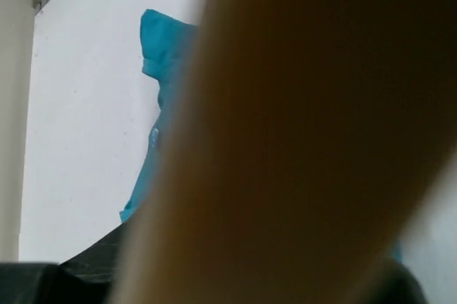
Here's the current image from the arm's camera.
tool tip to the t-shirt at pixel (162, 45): 9 in
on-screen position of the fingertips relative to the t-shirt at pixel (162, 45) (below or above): below
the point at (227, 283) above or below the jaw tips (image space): below
